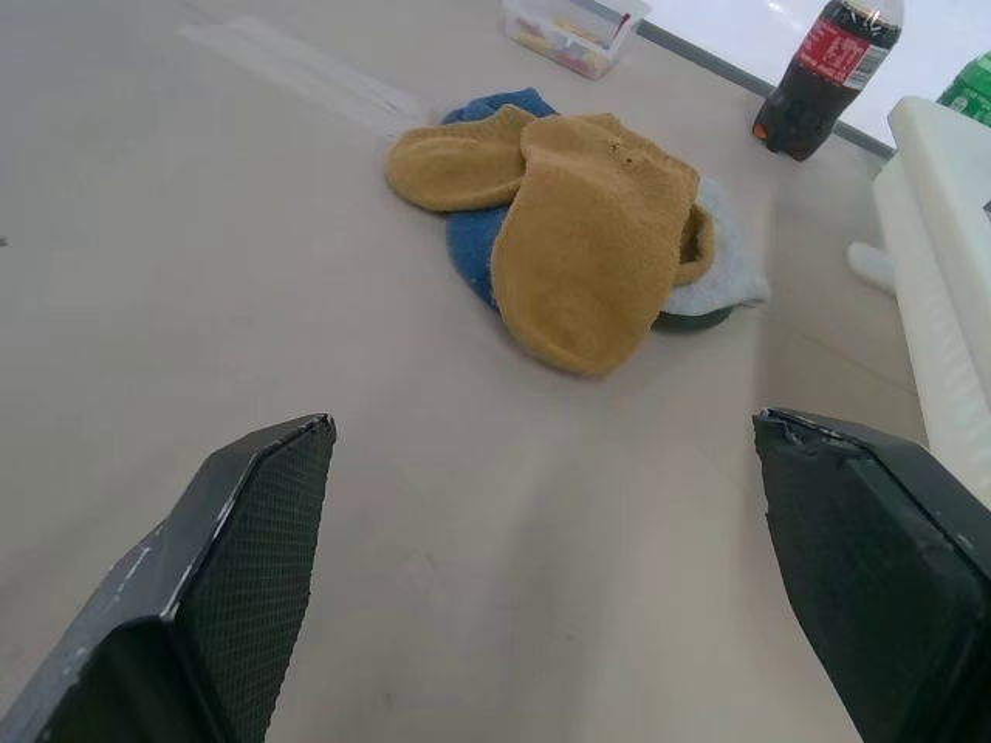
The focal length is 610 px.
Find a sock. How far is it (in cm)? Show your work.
Location: (586, 256)
Edge pixels: (505, 222), (678, 265)
Apparent span = √((678 - 505)² + (265 - 222)²) = 178 px
True span ≈ 7.7 cm
Distance = focal length × true span / apparent span = 610 × 7.7 / 178 = 26.4 cm
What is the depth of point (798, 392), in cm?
27.6
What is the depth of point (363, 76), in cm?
36.7
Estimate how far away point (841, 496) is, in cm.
7.3
